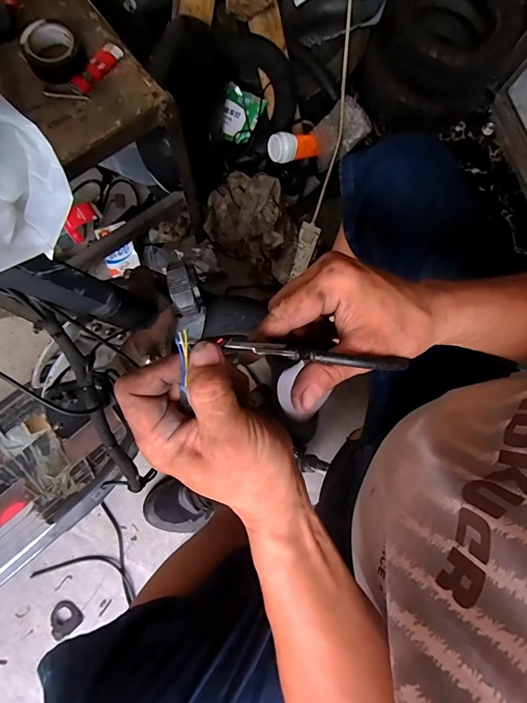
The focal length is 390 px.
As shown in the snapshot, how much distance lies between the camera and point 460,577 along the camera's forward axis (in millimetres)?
245

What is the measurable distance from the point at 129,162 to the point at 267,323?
627 millimetres

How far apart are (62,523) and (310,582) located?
42.0 cm

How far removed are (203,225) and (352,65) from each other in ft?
1.650

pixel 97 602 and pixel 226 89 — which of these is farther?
pixel 226 89

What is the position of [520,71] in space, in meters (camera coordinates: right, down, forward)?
(0.585, -0.638, 0.880)

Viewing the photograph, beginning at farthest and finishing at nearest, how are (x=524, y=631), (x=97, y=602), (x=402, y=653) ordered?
(x=97, y=602) > (x=402, y=653) > (x=524, y=631)

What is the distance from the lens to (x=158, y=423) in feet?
0.766

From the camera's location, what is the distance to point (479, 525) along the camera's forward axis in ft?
0.804

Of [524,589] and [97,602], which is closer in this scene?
[524,589]

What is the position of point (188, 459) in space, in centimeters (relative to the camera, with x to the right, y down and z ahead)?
(-4.5, 6.5, 23.3)

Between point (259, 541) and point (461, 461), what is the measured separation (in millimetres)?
168

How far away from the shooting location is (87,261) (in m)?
0.654

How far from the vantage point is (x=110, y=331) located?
0.473 m

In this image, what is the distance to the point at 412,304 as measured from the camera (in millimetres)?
268

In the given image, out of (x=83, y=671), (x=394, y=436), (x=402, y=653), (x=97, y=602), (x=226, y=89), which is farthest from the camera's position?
(x=226, y=89)

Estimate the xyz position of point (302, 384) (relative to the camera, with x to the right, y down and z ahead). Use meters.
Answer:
(0.025, 0.022, 0.254)

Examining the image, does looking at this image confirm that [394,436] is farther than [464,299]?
Yes

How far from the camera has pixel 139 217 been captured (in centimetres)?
65.4

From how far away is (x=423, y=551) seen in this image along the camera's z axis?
0.281 m

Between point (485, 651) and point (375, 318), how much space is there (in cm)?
19.3

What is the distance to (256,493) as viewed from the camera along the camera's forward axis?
0.233 metres

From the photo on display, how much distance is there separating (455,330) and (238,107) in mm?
750
